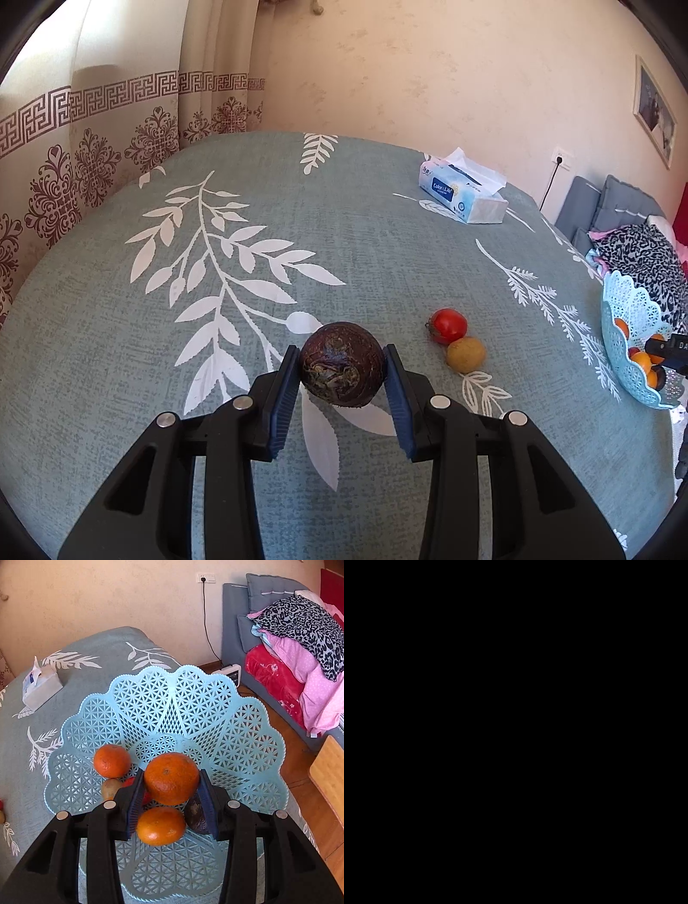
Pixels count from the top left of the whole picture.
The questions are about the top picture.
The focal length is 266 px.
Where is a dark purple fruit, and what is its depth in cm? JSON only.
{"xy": [342, 364], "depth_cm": 10.0}
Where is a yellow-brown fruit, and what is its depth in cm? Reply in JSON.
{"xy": [466, 354], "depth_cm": 15.2}
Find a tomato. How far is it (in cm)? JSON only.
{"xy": [448, 326], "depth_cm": 16.7}
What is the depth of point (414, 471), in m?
0.111
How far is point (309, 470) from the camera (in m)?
0.105
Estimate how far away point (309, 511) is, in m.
0.088
